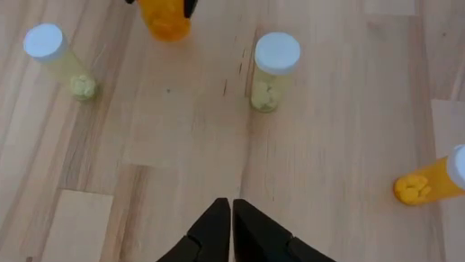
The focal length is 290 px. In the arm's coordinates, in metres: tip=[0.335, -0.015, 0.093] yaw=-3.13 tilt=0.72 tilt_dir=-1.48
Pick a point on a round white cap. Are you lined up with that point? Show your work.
Round white cap: pixel (45, 40)
Going straight down, the gripper lands at: (232, 245)
Offset right in the image ~ -0.118 m
Offset up in the image ~ 0.120 m
Image right, in the arm's axes = (cos(yaw), sin(yaw)) = (cos(-3.13), sin(-3.13)) = (-1.000, -0.012)
Image up, in the arm's axes = (-sin(yaw), cos(yaw)) = (0.012, -1.000)
Move = offset right * image right + offset up * image up = -0.118 * (-1.000, -0.012) + 0.120 * (0.012, -1.000) = (0.119, -0.119) m
Target = tip + move = (0.335, -0.015) + (0.119, -0.119) = (0.454, -0.134) m
Distance to move = sqrt(0.119**2 + (-0.119)**2) = 0.168 m
Lined up (within 0.02 m)? 0.168 >= 0.02, so no
